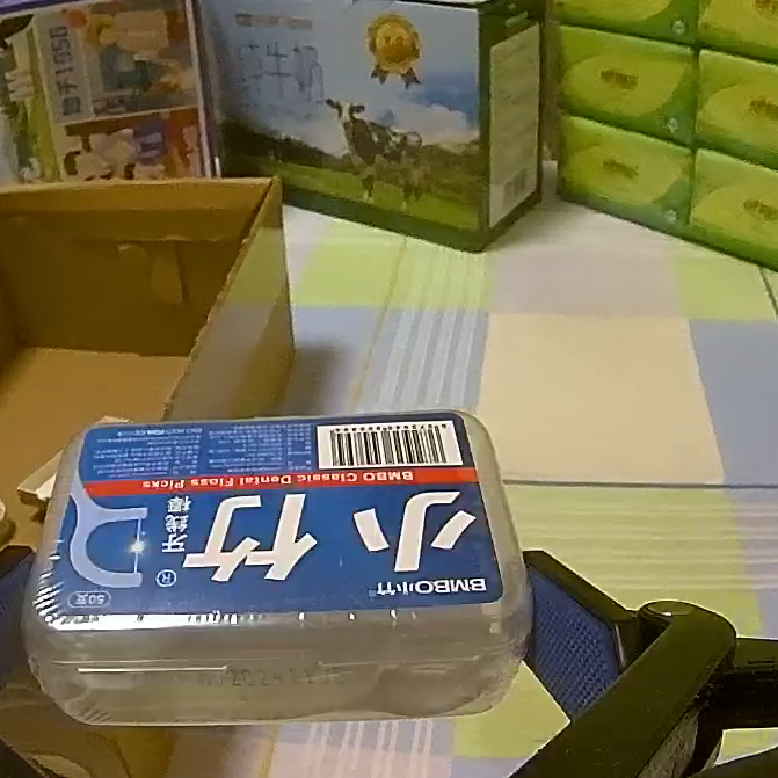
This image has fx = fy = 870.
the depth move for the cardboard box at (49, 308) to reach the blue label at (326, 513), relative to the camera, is closer
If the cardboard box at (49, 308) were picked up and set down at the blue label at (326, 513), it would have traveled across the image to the right.
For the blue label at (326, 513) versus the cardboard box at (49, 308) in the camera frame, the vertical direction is down.
